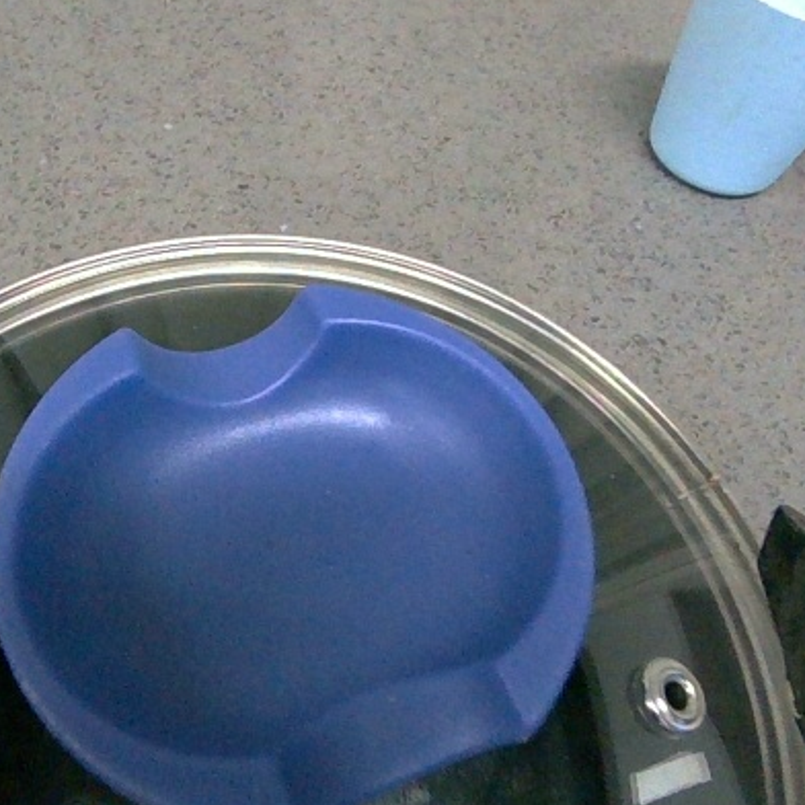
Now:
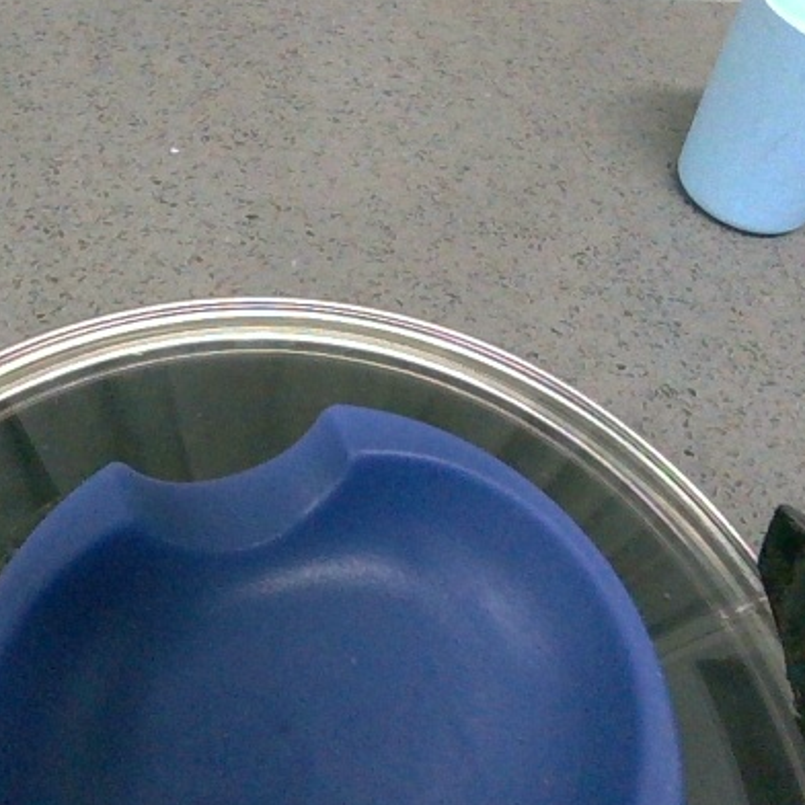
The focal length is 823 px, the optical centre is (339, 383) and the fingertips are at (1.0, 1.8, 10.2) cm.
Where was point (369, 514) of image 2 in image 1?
[341, 373]
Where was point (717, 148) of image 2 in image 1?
[685, 114]
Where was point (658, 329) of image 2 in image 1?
[630, 284]
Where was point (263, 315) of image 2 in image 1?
[253, 251]
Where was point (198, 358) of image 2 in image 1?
[189, 291]
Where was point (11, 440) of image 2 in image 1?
[11, 379]
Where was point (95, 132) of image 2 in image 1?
[92, 110]
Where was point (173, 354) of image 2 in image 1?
[166, 288]
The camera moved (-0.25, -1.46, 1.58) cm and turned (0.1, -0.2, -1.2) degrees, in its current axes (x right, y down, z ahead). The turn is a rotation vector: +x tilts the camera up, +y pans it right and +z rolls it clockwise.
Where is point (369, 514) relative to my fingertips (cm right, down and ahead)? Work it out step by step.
Same point in image 1: (341, 373)
Lens distortion: small
Without the rotation = (341, 373) rotated by (-0.1, 0.2, 1.2) degrees = (344, 375)
Shift in y = 375 - 514 = -139 px
Pixels from centre = 375 - 383 = -8 px
Depth = (focal length × move down - pixels from centre × move ahead) / shift = (823 × (-1.46) - (-8) × 1.58) / (-139) = (-1201.58 - (-12.64)) / (-139) = -1188.94 / (-139) = 8.6 cm
Right of the camera = (x - centre x) × depth / focal length = (369 - 339) × 8.6 / 823 = 0.3 cm
Down from the camera = (y - centre y) × depth / focal length = (514 - 383) × 8.6 / 823 = 1.4 cm
From the fingertips = (right, down, depth) - fingertips = (0.3, 1.4, 8.6) - (1.0, 1.8, 10.2) = (-0.7, -0.4, -1.6) cm
Is that point where the fingertips would close? maybe
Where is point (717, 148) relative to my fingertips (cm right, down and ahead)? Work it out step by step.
Same point in image 1: (685, 114)
Lens distortion: small
Without the rotation = (685, 114) rotated by (-0.1, 0.2, 1.2) degrees = (694, 123)
Shift in y = 123 - 148 = -25 px
Pixels from centre = 123 - 383 = -260 px
Depth = (focal length × move down - pixels from centre × move ahead) / shift = (823 × (-1.46) - (-260) × 1.58) / (-25) = (-1201.58 - (-410.8)) / (-25) = -790.78 / (-25) = 31.6 cm
Right of the camera ≈ 14.7 cm
Down from the camera ≈ -9.1 cm
From the fingertips = (right, down, depth) - fingertips = (14.7, -9.1, 31.6) - (1.0, 1.8, 10.2) = (13.7, -10.9, 21.4) cm
Is that point where the fingertips would close? no
